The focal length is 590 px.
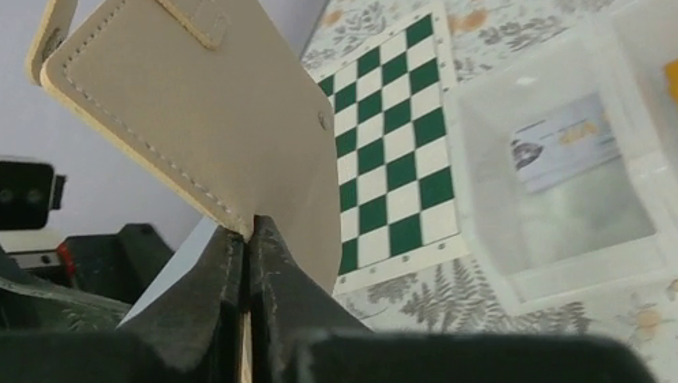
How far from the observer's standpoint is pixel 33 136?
699mm

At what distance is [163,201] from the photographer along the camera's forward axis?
0.83 metres

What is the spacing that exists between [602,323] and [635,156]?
12.0cm

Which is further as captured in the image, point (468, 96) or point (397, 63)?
point (397, 63)

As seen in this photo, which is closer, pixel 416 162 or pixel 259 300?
pixel 259 300

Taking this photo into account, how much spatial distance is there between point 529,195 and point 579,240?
0.06 meters

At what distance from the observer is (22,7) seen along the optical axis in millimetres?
672

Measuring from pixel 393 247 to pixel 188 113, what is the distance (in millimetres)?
457

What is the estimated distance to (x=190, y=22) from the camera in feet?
0.44

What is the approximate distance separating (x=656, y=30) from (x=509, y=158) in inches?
5.57

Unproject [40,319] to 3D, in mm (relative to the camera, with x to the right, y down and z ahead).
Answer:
(-128, 56, 241)

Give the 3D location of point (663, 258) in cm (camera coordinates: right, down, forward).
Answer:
(19.0, 3.9, 38.3)

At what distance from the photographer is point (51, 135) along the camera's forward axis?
28.08 inches

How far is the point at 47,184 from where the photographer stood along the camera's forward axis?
12.94 inches

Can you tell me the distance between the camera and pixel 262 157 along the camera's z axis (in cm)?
15.8

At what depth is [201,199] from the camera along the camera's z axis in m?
0.13

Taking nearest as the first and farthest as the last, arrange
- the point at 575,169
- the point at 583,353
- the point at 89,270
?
1. the point at 583,353
2. the point at 89,270
3. the point at 575,169

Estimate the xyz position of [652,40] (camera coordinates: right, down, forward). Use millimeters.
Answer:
(219, -108, 447)

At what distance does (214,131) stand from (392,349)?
4.42 inches

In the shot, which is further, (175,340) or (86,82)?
(86,82)

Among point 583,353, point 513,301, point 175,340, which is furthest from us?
point 513,301

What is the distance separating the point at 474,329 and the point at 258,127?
37.1cm

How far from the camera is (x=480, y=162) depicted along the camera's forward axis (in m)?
0.48
